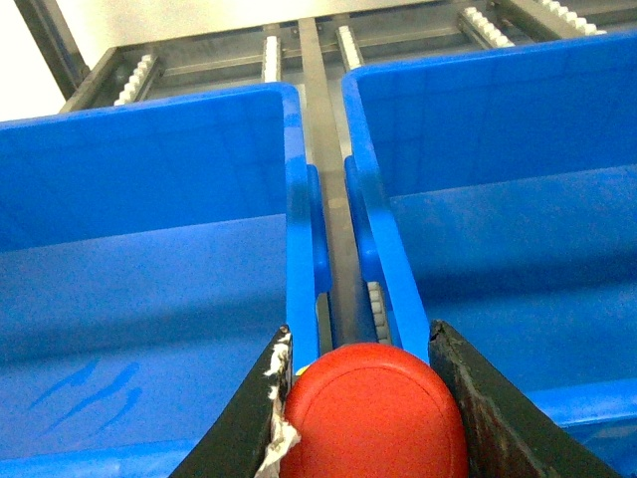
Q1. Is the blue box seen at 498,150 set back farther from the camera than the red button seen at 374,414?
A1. Yes.

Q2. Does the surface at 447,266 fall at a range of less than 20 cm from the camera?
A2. No.

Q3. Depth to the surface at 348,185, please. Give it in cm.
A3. About 30.9 cm.

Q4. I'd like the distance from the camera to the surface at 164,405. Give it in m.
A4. About 0.354 m.

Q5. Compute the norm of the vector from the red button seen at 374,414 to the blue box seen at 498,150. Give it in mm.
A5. I get 431 mm.

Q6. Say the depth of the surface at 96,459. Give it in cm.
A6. I'd say 16.6 cm.

